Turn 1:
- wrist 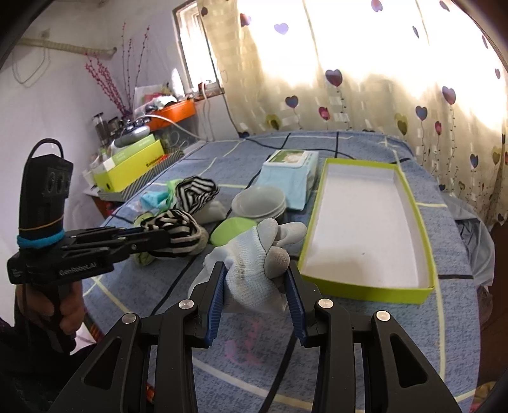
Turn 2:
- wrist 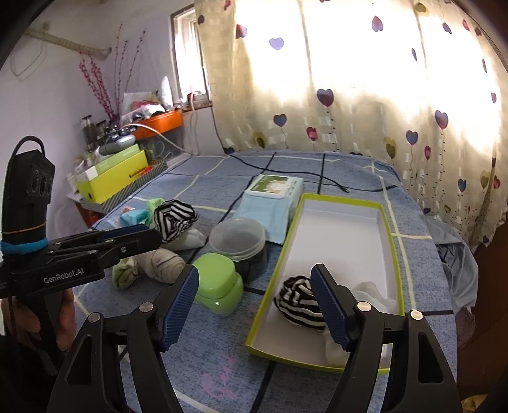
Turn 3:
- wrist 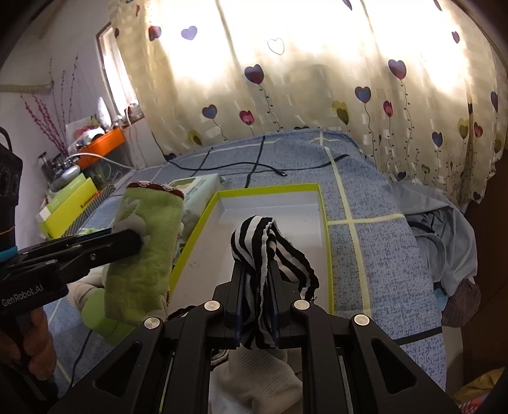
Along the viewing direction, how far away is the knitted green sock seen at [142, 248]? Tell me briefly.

That's 12 cm.

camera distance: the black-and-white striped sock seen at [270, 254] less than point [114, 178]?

Yes

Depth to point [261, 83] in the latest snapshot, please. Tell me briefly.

48 cm.

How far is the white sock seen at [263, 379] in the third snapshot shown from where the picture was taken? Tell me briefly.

It's roughly 9 cm from the lens.

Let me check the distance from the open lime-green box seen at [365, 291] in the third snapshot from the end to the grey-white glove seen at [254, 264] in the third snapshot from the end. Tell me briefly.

Close to 12 cm.

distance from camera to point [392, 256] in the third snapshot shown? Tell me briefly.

Somewhere near 17 cm.

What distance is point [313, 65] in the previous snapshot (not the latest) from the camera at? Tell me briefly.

Around 48 cm.

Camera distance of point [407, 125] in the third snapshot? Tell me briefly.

Estimated at 42 cm.

